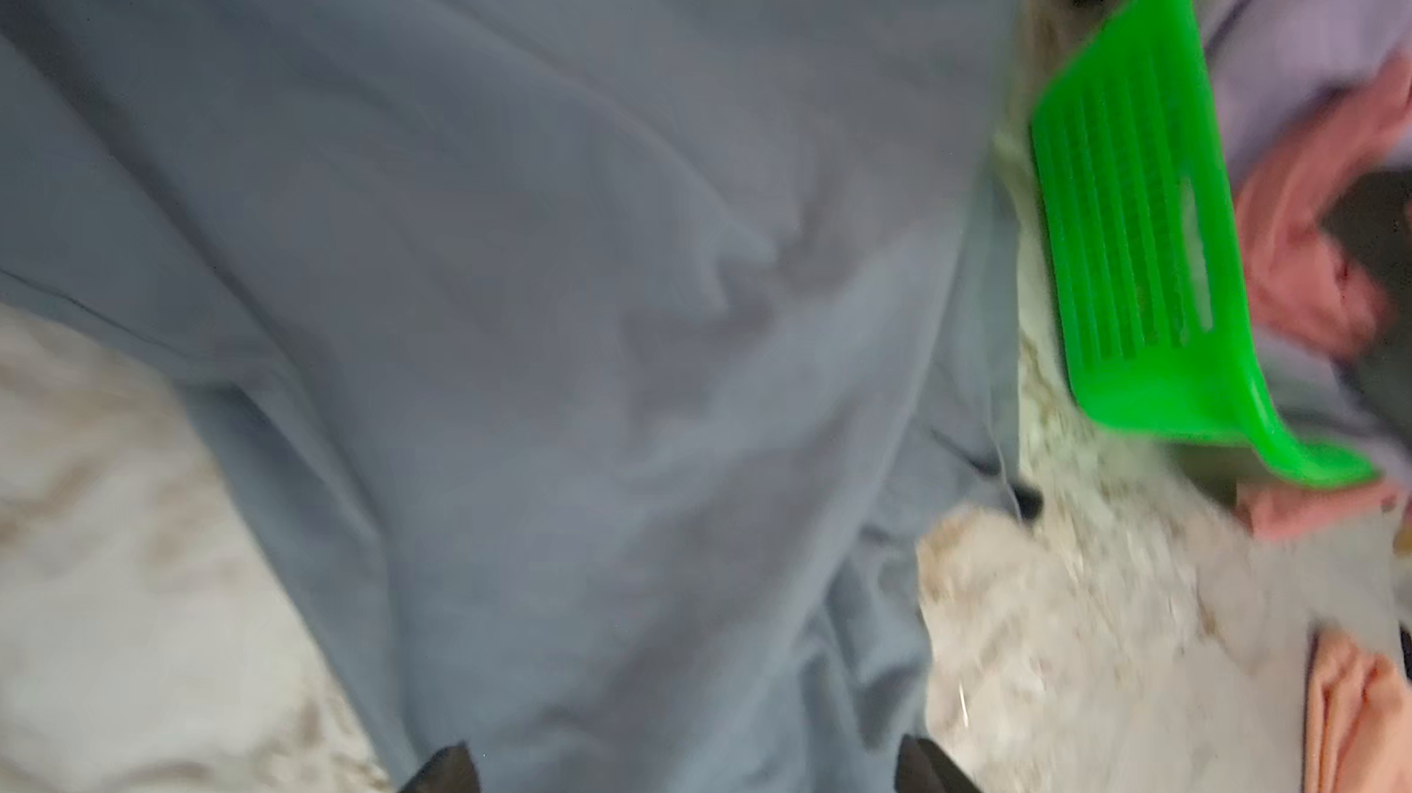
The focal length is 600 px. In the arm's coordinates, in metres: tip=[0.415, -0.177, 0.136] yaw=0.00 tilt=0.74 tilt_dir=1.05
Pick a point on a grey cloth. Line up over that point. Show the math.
Grey cloth: at (501, 176)
Going straight down, the gripper lands at: (532, 654)
Gap right in the picture ≈ -0.018 m
Gap up in the picture ≈ 0.158 m
Picture right, in the arm's axes = (cos(yaw), sin(yaw)) = (cos(0.00), sin(0.00)) = (1.000, 0.000)
Picture up, in the arm's axes = (-sin(yaw), cos(yaw)) = (0.000, 1.000)
Move = gap right × picture right + gap up × picture up = -0.018 × (1.000, 0.000) + 0.158 × (0.000, 1.000) = (-0.018, 0.158) m
New position = tip + move = (0.415, -0.177) + (-0.018, 0.158) = (0.397, -0.019) m
Distance to move = √((-0.018)² + 0.158²) = 0.159 m
Already lined up (within 0.02 m)? 0.159 ≥ 0.02, so no
